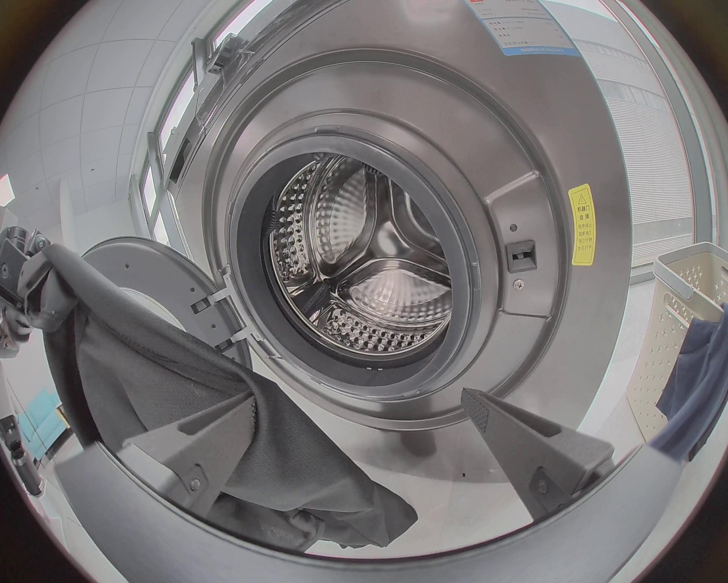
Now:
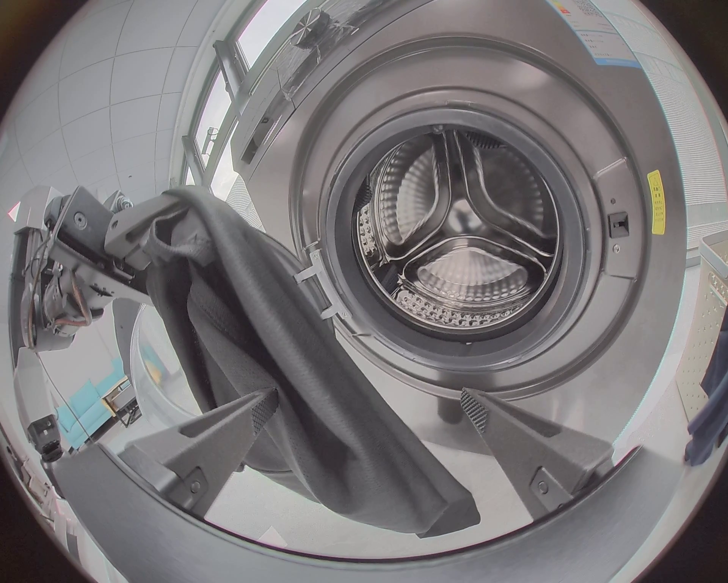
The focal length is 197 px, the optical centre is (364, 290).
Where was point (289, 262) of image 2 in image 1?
[201, 285]
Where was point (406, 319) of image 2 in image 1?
[317, 342]
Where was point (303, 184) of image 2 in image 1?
[216, 207]
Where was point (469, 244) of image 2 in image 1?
[398, 265]
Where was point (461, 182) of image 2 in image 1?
[388, 204]
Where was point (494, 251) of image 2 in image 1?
[421, 273]
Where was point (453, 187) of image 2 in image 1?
[380, 209]
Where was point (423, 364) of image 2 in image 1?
[330, 390]
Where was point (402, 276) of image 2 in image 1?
[335, 294]
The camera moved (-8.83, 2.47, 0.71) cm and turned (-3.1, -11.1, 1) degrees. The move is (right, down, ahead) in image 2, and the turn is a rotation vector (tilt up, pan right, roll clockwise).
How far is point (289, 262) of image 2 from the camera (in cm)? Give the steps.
In image 1: (201, 285)
Lens distortion: too large to triangulate
Estimated depth ≈ 29.8 cm
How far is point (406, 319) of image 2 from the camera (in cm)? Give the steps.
In image 1: (317, 342)
Lens distortion: small
Without the rotation = (317, 342) rotated by (3.1, 11.1, -1) degrees = (357, 330)
Shift in x = 357 − 406 = -49 px
Pixels from centre = 357 − 364 = -7 px
Depth = (focal length × move right − pixels from centre × move ahead) / shift = (197 × (-8.83) − (-7) × 0.71) / (-49) = (-1739.51 − (-4.97)) / (-49) = -1734.54 / (-49) = 35.4 cm
